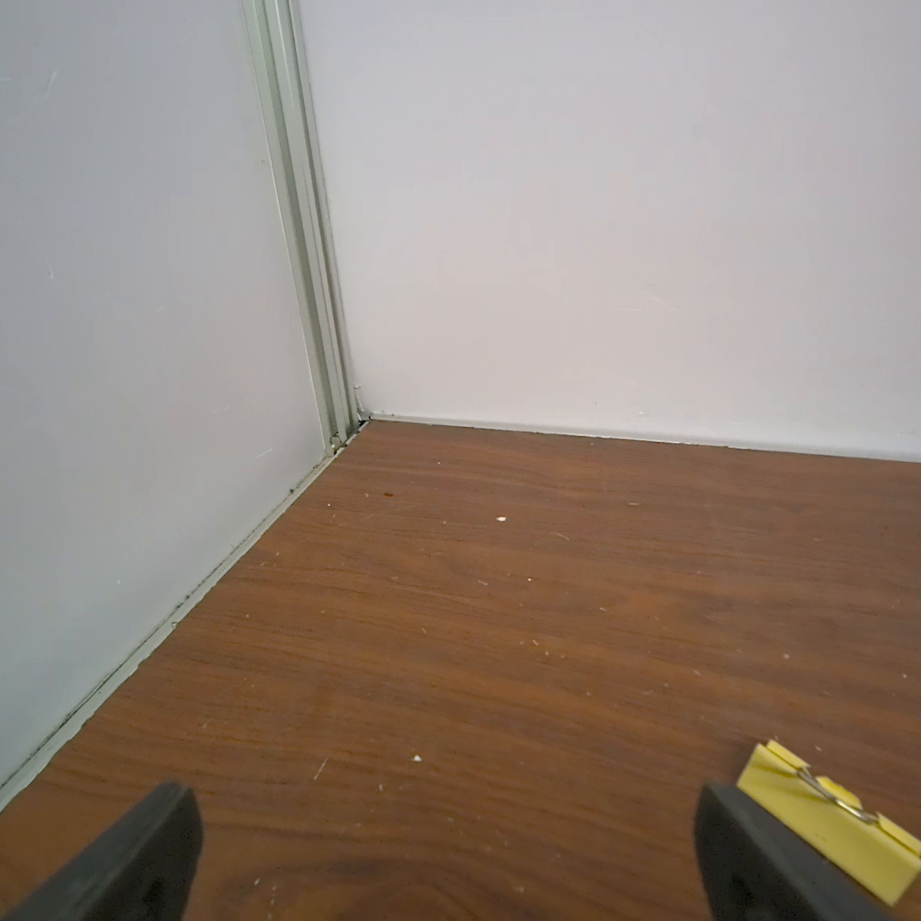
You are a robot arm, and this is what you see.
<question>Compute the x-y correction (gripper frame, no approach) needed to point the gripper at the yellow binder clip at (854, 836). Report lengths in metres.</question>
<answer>Right: 0.146 m and down: 0.092 m</answer>
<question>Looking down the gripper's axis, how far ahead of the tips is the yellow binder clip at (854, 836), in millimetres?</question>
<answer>48 mm</answer>
